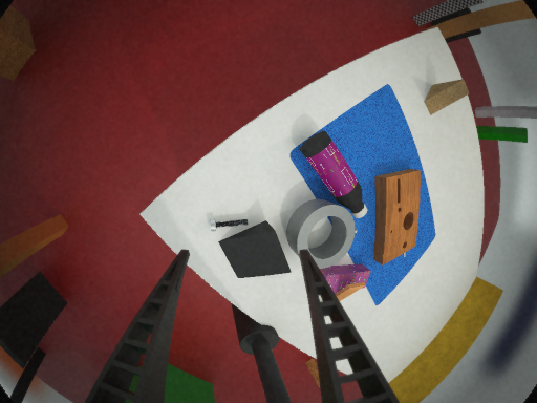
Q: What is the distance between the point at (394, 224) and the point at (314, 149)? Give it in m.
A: 0.26
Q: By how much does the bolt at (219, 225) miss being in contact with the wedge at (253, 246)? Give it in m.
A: 0.01
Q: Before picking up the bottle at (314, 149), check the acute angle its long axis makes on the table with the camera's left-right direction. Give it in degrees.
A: 49
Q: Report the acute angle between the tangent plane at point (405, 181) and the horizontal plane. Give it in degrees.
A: 1
